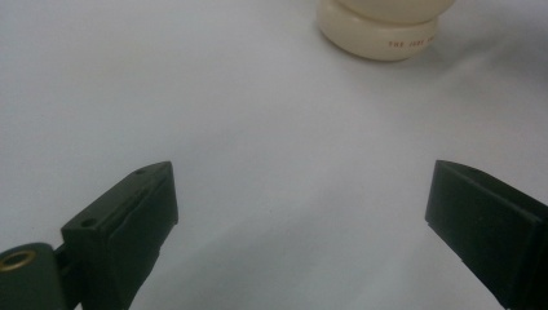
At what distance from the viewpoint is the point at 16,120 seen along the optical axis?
163 millimetres

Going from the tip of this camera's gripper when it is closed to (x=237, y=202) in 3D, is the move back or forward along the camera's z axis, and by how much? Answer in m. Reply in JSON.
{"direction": "forward", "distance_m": 0.033}

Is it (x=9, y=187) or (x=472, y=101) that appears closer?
(x=9, y=187)

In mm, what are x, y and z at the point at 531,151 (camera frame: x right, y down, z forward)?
(174, -2, 189)

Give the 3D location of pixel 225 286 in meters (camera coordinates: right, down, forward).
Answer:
(-0.021, 0.057, 0.122)

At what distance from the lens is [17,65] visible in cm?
19.0

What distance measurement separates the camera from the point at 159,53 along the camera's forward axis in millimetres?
212

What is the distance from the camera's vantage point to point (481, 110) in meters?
0.210

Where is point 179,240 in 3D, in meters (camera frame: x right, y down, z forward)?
(-0.045, 0.040, 0.131)

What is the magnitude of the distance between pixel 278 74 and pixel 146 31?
0.116 metres

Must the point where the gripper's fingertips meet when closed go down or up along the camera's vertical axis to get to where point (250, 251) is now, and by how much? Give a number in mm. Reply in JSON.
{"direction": "down", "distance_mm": 38}

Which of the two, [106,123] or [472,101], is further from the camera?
[472,101]

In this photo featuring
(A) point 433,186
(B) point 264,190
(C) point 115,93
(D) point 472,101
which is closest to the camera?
(A) point 433,186

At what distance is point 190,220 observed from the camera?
0.138 meters

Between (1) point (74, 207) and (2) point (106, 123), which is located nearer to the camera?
(1) point (74, 207)

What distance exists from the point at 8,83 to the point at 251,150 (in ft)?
0.537

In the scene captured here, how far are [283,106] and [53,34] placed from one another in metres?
0.187

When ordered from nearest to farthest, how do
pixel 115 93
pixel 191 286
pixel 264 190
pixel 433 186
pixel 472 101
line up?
pixel 433 186
pixel 191 286
pixel 264 190
pixel 115 93
pixel 472 101

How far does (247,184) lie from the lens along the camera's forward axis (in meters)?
0.153

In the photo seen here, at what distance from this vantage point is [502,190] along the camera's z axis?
0.070m

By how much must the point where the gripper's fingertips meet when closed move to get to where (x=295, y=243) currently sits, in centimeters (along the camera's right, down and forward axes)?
(0.1, 3.5, 2.3)

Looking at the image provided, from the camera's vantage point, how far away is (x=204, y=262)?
0.127 meters

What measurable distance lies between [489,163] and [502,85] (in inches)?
3.85

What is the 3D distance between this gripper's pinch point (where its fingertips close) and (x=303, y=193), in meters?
0.042

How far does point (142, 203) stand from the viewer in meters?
0.069

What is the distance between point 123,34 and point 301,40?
0.478 feet

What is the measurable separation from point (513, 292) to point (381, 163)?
0.110 metres
